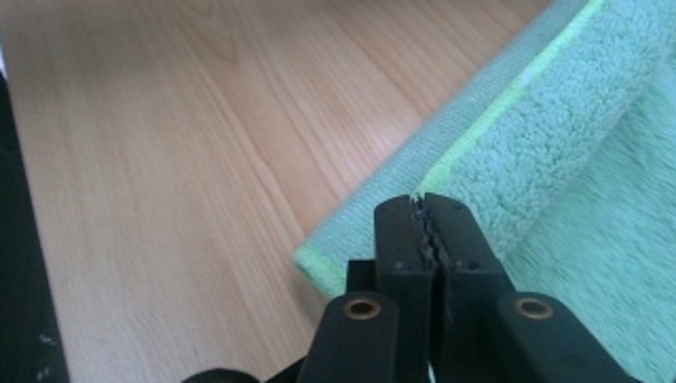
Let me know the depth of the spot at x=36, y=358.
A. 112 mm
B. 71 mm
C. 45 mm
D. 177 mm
D

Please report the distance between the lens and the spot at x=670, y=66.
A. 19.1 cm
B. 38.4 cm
A

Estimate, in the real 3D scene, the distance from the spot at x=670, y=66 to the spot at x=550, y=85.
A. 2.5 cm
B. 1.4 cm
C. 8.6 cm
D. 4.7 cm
C

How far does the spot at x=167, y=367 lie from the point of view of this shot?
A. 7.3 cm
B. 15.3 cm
B

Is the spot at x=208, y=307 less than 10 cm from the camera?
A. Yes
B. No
B

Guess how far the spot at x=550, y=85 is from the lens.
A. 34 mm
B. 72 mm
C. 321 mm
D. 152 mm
D

